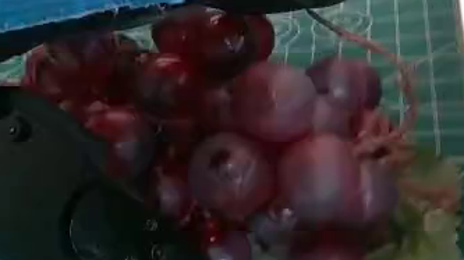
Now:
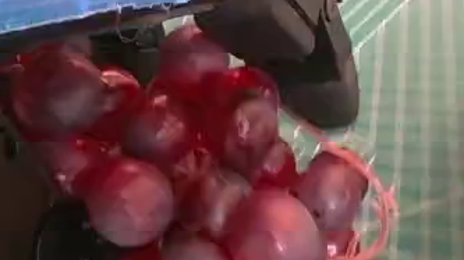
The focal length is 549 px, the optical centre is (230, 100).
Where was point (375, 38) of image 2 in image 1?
out of view
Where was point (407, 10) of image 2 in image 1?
out of view
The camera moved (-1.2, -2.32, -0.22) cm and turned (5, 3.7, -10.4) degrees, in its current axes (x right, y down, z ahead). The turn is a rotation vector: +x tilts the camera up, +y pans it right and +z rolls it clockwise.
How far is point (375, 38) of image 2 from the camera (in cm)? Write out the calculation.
Same point in image 1: out of view, so can't triangulate
Depth by eye ≈ 24.9 cm
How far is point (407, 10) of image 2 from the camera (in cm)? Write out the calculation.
Same point in image 1: out of view, so can't triangulate
Depth by eye ≈ 26.1 cm
